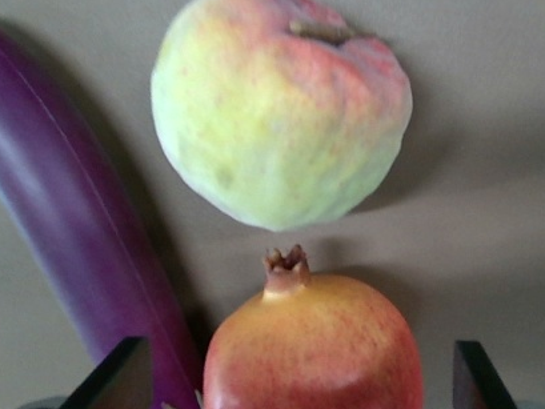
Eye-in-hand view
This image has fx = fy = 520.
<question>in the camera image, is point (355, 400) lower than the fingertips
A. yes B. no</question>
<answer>A. yes</answer>
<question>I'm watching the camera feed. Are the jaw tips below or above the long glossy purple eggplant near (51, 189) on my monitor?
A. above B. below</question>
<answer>B. below</answer>
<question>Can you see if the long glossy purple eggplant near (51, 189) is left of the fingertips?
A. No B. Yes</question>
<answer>B. Yes</answer>
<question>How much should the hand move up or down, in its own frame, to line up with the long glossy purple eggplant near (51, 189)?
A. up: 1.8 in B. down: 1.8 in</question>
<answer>A. up: 1.8 in</answer>
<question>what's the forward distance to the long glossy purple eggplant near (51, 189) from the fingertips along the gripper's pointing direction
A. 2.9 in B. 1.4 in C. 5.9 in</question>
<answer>B. 1.4 in</answer>
